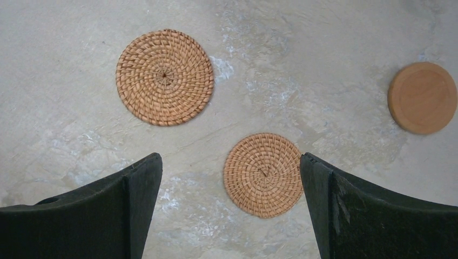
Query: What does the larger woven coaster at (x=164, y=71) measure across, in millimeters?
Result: approximately 107mm
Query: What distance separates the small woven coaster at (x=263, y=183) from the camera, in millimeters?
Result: approximately 273mm
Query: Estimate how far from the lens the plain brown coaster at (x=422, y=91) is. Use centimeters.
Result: approximately 28.7cm
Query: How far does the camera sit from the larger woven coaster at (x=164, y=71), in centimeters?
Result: approximately 26.0cm
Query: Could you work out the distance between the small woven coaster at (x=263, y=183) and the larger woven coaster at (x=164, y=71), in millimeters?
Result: approximately 170mm
